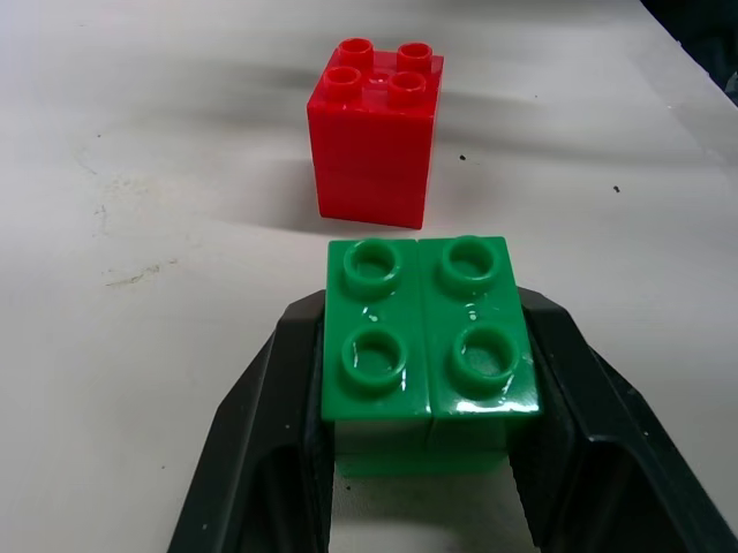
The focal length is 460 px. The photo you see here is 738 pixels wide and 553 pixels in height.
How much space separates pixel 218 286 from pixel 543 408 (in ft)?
0.295

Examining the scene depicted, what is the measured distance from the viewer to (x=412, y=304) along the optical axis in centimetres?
7.4

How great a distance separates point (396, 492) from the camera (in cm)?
8.1

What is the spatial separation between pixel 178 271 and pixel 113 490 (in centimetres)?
5.8

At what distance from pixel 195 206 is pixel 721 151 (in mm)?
182

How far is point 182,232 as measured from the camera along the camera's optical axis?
13.6 cm

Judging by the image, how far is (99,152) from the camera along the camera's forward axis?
15.7cm

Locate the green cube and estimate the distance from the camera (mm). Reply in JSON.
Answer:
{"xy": [429, 335], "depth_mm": 71}

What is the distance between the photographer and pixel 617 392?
0.063m

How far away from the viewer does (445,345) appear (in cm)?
7.0

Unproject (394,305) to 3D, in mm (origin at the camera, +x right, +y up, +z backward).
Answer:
(4, -4, -74)

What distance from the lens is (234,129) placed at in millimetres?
167

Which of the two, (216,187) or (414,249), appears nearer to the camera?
(414,249)

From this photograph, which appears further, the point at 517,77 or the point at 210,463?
the point at 517,77

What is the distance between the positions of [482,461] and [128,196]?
131 mm

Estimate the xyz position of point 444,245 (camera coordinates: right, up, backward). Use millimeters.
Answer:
(13, 6, -81)

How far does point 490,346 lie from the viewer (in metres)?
0.070

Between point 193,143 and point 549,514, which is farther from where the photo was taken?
point 193,143
